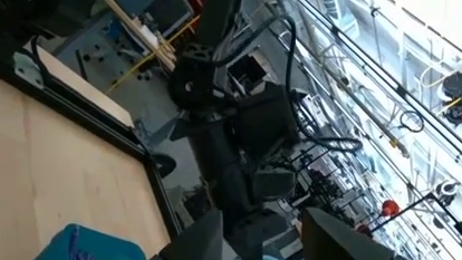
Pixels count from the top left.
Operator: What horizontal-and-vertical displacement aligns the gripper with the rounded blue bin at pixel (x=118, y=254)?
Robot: 14.2 centimetres left and 20.6 centimetres down, then it's aligned.
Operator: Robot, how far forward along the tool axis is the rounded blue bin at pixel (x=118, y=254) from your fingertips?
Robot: 27.2 centimetres or so.
